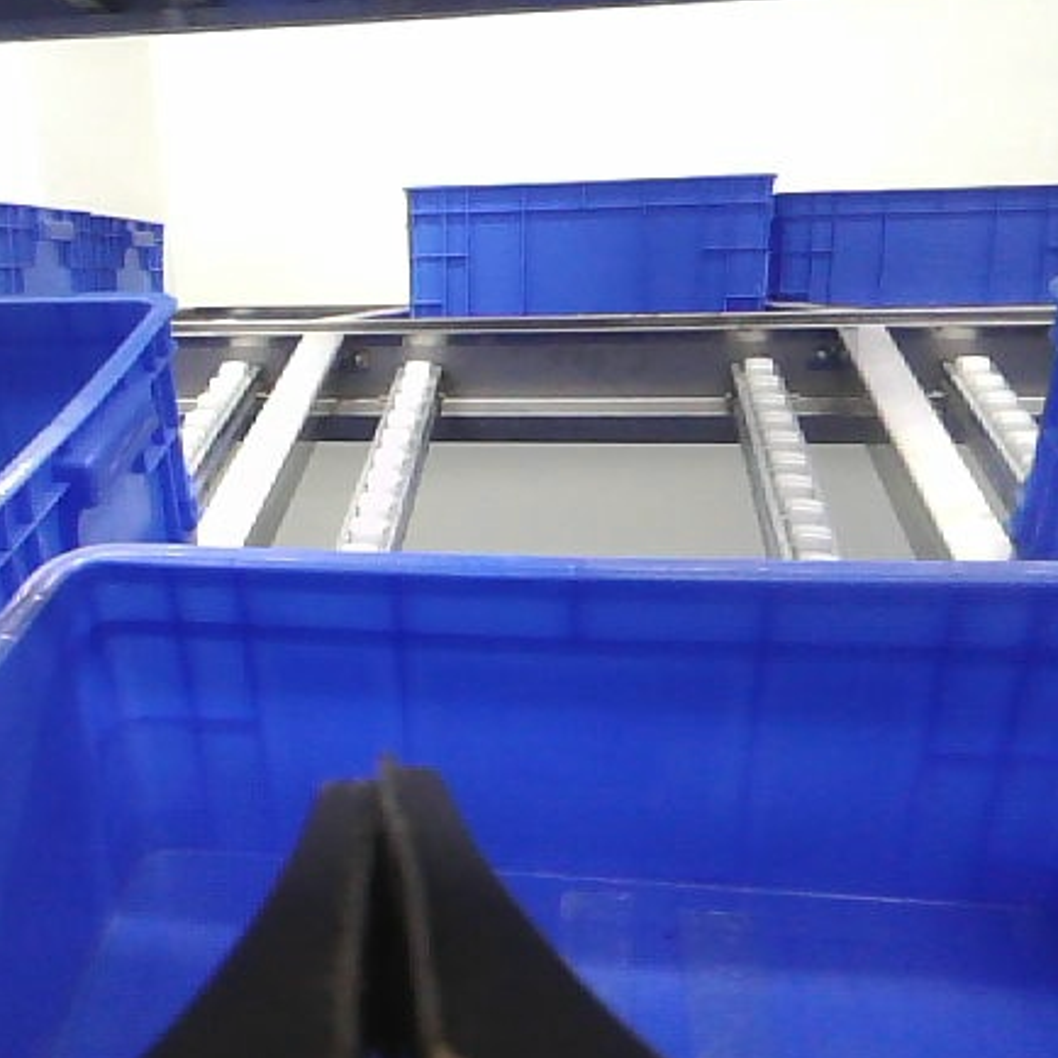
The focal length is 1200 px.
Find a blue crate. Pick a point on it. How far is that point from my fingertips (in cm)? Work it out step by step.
Where the fingertips would meet: pixel (386, 867), depth ≈ 11.7 cm
Blue crate: pixel (620, 247), depth ≈ 142.2 cm
Ahead = object depth - fingertip depth = 142.2 - 11.7 = 130.5 cm
Right of the fingertips ≈ 31.0 cm
Down from the fingertips ≈ -37.5 cm
Straight-line distance = √(ahead² + right² + down²) = √(130.5² + 31.0² + (-37.5)²) = 139.3 cm
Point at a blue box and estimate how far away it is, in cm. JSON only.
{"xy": [939, 247], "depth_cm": 166.8}
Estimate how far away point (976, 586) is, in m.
0.433
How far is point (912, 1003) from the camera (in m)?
0.467
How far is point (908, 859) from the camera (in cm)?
49.7
